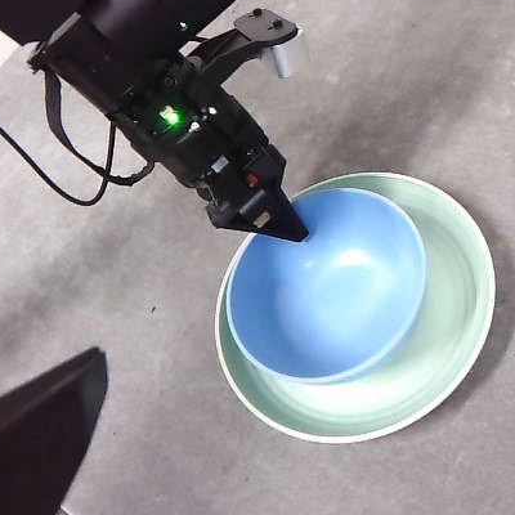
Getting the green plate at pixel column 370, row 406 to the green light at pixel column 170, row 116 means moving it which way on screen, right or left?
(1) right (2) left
(2) left
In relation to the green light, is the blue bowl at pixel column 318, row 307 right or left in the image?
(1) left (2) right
(2) right
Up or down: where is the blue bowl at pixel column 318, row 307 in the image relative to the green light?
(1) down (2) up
(1) down
